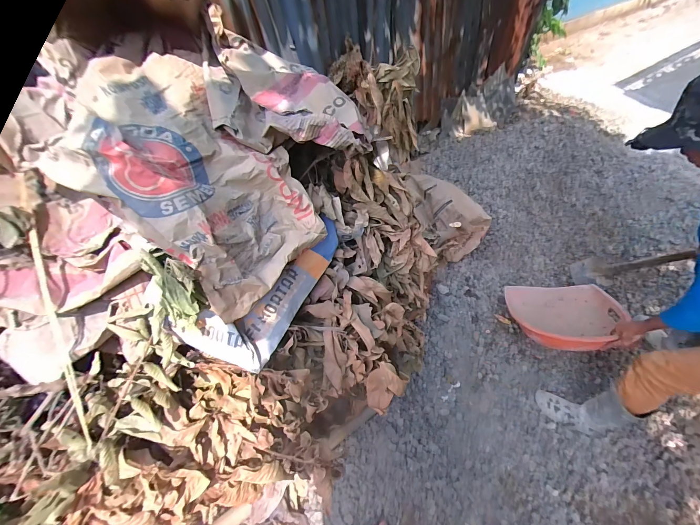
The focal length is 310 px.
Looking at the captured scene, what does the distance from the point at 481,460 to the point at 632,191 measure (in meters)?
1.693

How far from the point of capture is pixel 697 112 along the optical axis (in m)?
0.746

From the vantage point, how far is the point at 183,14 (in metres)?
0.697

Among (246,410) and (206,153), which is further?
(246,410)

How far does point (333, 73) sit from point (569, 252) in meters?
1.615

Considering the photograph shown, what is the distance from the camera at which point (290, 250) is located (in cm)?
69.9

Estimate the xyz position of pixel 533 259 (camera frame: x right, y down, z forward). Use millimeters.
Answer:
(1015, -19, 1693)

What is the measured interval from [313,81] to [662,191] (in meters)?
2.232

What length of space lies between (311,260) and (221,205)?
266 mm

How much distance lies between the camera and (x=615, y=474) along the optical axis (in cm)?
119.9

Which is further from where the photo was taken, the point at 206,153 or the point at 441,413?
the point at 441,413

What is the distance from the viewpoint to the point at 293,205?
0.745m

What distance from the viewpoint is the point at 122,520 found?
665 millimetres

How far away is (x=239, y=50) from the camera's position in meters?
0.785

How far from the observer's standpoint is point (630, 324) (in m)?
1.057

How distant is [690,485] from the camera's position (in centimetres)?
113.8

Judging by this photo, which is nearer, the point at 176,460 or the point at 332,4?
the point at 176,460

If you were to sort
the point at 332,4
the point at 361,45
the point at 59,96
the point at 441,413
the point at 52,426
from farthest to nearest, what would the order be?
the point at 361,45 → the point at 332,4 → the point at 441,413 → the point at 59,96 → the point at 52,426

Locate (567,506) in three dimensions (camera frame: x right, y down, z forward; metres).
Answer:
(0.823, 0.927, 1.157)

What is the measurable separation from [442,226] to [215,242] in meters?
1.214

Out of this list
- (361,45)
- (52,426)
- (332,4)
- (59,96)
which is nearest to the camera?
(52,426)

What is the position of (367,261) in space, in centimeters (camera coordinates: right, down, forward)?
(5.3, -0.4, 92.2)

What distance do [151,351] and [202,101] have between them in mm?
595
